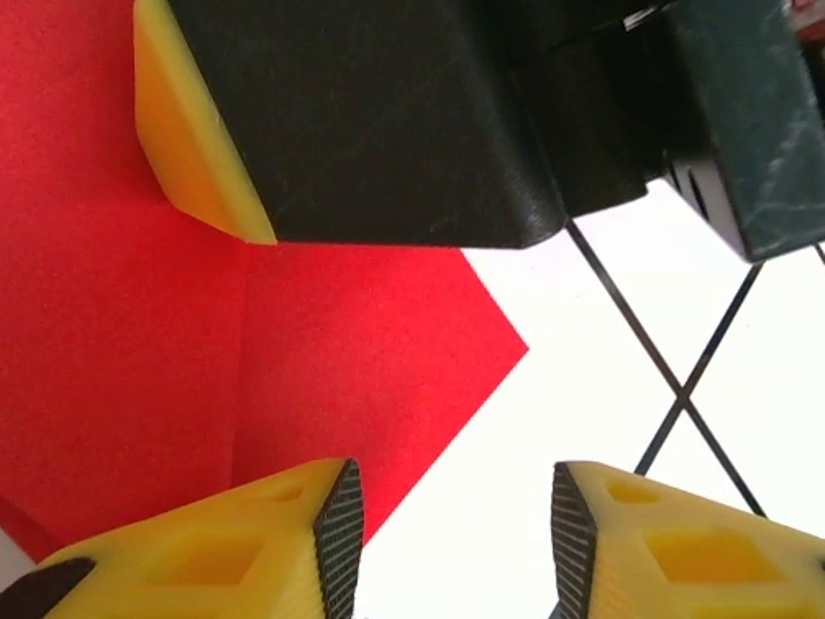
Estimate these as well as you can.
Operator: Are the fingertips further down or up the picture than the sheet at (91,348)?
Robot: The fingertips are further down in the picture.
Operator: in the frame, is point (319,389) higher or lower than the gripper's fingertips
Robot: In the frame, point (319,389) appears higher than the gripper's fingertips.
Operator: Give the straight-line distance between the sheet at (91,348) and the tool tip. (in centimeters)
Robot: I'd put it at 6.2cm.
